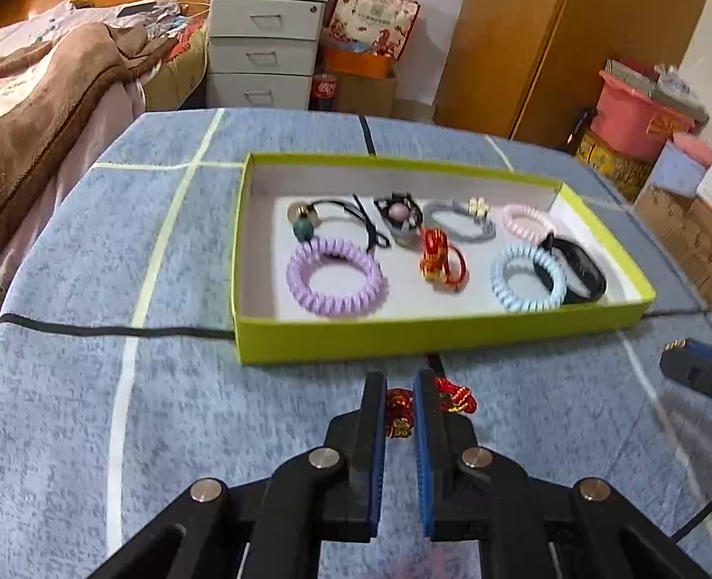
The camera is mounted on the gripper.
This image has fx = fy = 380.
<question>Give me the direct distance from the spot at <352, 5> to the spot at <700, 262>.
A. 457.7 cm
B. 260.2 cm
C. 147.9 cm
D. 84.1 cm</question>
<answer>C.</answer>
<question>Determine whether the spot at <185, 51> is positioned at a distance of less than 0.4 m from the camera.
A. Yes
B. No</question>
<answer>B.</answer>
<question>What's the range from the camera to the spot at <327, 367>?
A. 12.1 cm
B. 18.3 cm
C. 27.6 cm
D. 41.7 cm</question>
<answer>B.</answer>
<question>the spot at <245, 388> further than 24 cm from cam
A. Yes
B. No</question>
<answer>B.</answer>
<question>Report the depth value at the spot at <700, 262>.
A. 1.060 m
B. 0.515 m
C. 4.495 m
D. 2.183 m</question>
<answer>B.</answer>
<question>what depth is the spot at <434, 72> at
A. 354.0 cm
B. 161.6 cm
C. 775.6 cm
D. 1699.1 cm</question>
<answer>B.</answer>
